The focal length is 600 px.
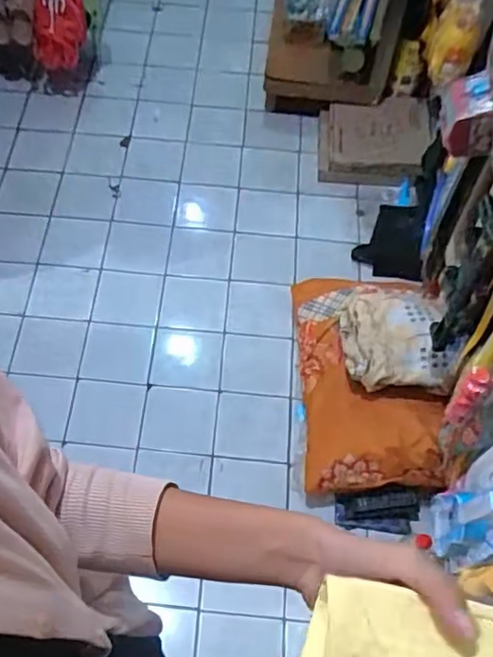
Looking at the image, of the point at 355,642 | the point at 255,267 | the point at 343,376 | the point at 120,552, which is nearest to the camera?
the point at 355,642

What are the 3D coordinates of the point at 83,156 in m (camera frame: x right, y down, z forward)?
(-0.547, -0.554, 2.069)

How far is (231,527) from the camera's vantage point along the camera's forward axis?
387 millimetres

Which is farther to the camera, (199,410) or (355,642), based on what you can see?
(199,410)

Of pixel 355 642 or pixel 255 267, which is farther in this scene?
pixel 255 267

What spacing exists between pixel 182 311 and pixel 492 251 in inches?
35.85

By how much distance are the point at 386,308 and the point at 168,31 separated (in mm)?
1615

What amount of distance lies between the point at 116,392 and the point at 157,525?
1254 mm

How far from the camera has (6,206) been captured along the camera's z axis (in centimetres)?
191.4

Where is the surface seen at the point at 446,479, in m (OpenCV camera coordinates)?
(0.442, 0.344, 1.352)

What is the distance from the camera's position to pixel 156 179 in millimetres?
2086

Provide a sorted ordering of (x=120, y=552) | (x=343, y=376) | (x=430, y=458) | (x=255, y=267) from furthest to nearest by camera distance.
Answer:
1. (x=255, y=267)
2. (x=343, y=376)
3. (x=430, y=458)
4. (x=120, y=552)

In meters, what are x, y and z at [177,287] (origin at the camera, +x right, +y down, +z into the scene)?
(-0.212, -0.112, 1.828)

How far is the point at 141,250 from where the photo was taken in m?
1.90

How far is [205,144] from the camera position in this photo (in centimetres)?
221.4

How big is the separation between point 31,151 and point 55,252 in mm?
431

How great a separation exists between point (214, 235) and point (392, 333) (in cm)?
71.4

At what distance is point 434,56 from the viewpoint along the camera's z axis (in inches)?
63.11

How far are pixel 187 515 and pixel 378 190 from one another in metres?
1.81

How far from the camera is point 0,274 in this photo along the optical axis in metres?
1.77

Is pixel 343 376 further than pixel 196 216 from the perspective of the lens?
No

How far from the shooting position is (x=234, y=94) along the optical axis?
2344 mm

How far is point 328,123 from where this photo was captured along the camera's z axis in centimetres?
219.3
